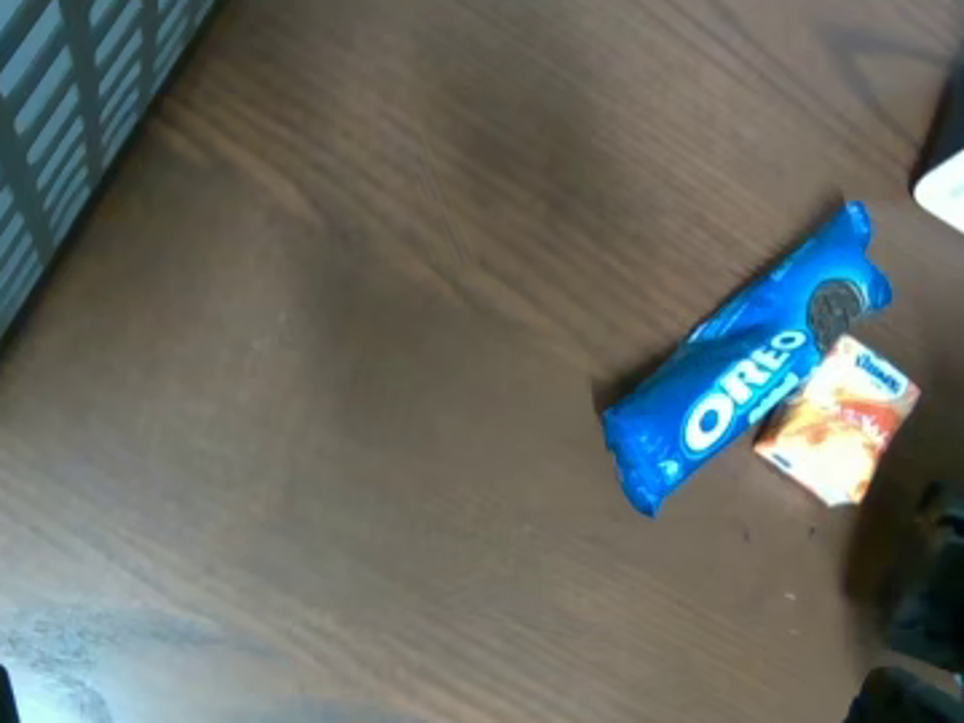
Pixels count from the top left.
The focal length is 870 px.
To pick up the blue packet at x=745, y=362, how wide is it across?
From the image, the width of the blue packet at x=745, y=362 is estimated at 5.6 cm.

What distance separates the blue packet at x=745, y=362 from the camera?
The camera is separated from the blue packet at x=745, y=362 by 40.9 cm.

